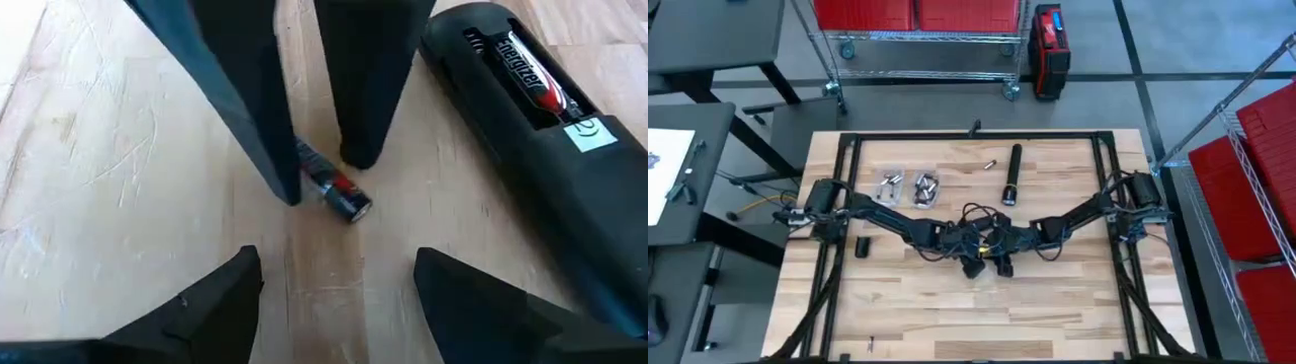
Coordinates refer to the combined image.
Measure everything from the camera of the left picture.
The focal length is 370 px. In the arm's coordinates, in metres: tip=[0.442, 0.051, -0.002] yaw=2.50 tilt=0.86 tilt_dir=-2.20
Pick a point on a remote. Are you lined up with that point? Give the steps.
Remote: pixel (559, 134)
Spot straight below the gripper: (343, 269)
Offset right in the picture ~ 0.066 m
Offset up in the picture ~ 0.035 m
Picture right, in the arm's axes = (cos(yaw), sin(yaw)) = (cos(2.50), sin(2.50)) = (-0.801, 0.598)
Picture up, in the arm's axes = (-sin(yaw), cos(yaw)) = (-0.598, -0.801)
Move = offset right * picture right + offset up * picture up = 0.066 * (-0.801, 0.598) + 0.035 * (-0.598, -0.801) = (-0.074, 0.011) m
Target = tip + move = (0.442, 0.051) + (-0.074, 0.011) = (0.368, 0.062) m
Distance to move = sqrt((-0.074)**2 + 0.011**2) = 0.075 m
Lined up (within 0.02 m)? 0.075 >= 0.02, so no
